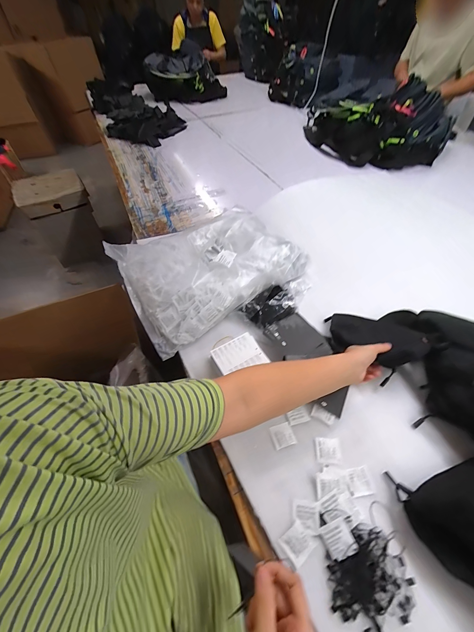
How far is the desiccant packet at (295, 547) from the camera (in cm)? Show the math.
Edges: (310, 533), (286, 558)
True size ≈ 5.0 cm
Size in pixels = sqrt((310 - 286)^2 + (558 - 533)^2) = 35 px
Focal length ≈ 260 px
Distance = focal length * true size / size in pixels = 260 * 5.0 / 35 = 37.1 cm
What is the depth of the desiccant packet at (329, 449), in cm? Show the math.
Edges: (328, 437), (328, 465)
True size ≈ 4.8 cm
Size in pixels = 465 - 437 = 28 px
Distance = focal length * true size / size in pixels = 260 * 4.8 / 28 = 44.6 cm
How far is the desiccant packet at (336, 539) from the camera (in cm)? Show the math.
Edges: (329, 522), (347, 557)
True size ≈ 5.6 cm
Size in pixels = sqrt((347 - 329)^2 + (557 - 522)^2) = 39 px
Distance = focal length * true size / size in pixels = 260 * 5.6 / 39 = 37.3 cm
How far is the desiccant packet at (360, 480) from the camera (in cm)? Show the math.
Edges: (354, 467), (362, 497)
True size ≈ 4.9 cm
Size in pixels = sqrt((362 - 354)^2 + (497 - 467)^2) = 31 px
Distance = focal length * true size / size in pixels = 260 * 4.9 / 31 = 41.1 cm
